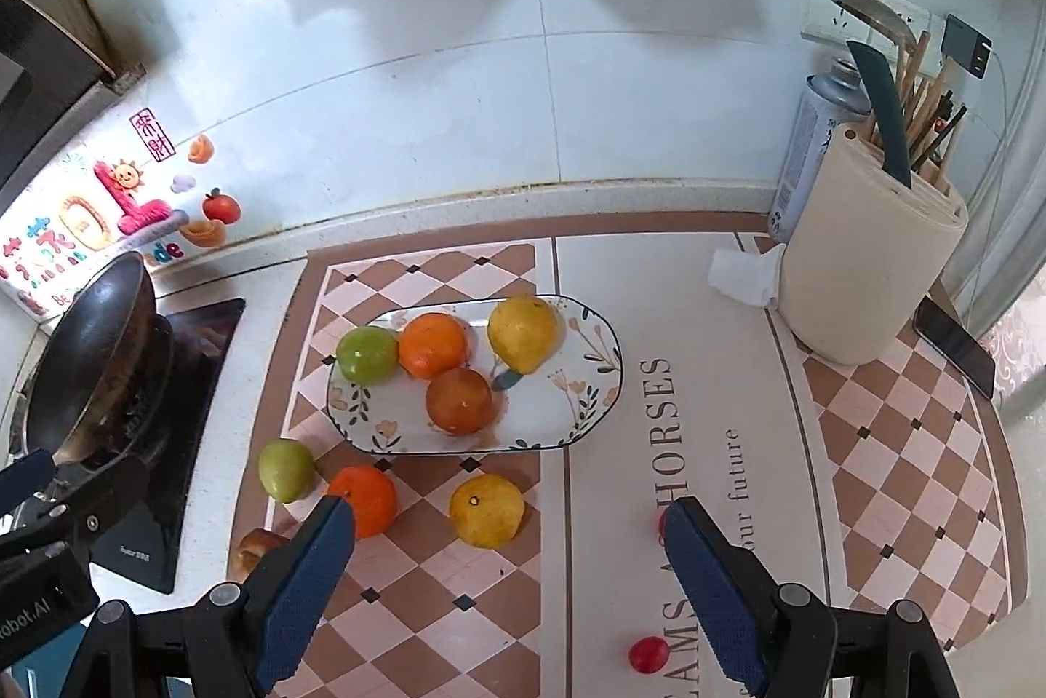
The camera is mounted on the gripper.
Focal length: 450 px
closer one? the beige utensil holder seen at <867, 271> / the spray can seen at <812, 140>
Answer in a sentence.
Comparing how far the beige utensil holder seen at <867, 271> and the spray can seen at <812, 140> are from the camera, the nearer is the beige utensil holder.

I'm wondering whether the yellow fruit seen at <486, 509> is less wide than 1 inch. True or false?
false

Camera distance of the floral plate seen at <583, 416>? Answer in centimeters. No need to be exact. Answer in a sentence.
Relative to the camera, the floral plate seen at <583, 416> sits at a depth of 38 centimeters.

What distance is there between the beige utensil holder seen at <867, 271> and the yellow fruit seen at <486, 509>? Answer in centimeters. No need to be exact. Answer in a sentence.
The distance from the beige utensil holder seen at <867, 271> to the yellow fruit seen at <486, 509> is 37 centimeters.

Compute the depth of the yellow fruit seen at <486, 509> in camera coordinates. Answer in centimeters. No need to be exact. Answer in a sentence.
The yellow fruit seen at <486, 509> appears at a camera distance of 31 centimeters.

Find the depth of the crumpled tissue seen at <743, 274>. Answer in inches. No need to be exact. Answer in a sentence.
The crumpled tissue seen at <743, 274> appears at a camera distance of 17 inches.

